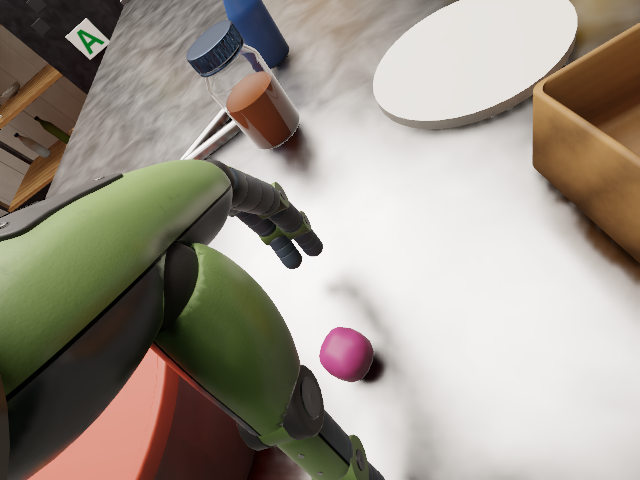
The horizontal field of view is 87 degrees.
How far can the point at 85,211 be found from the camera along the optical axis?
67mm

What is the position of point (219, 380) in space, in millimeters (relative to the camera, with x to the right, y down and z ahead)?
(-25, 35, 82)

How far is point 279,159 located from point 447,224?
192 millimetres

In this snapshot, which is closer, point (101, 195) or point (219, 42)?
point (101, 195)

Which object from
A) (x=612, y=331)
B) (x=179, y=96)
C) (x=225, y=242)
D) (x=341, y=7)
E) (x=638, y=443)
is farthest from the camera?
(x=179, y=96)

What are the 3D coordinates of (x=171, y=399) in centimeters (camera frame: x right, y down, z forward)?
(-6.8, 7.3, 15.3)

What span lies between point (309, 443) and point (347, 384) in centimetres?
9.8

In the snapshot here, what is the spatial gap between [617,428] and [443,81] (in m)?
0.248

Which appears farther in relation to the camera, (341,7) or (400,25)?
(341,7)

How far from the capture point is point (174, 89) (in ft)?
1.997

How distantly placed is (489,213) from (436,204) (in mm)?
34

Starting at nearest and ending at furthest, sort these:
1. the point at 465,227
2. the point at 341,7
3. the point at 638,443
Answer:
the point at 638,443, the point at 465,227, the point at 341,7

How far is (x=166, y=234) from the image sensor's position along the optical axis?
77 millimetres

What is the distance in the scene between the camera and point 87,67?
1.665 metres

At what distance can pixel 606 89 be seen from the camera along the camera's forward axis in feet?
0.583

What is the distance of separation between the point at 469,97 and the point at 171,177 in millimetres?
238

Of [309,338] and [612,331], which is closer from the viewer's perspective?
[612,331]

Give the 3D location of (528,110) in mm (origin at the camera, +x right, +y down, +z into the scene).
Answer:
(145, -90, 232)

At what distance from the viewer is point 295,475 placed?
18.7cm

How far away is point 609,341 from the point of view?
0.152 metres

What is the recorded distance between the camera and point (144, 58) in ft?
2.728

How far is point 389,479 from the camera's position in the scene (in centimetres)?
16.6

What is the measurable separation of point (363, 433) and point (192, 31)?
85.7 cm
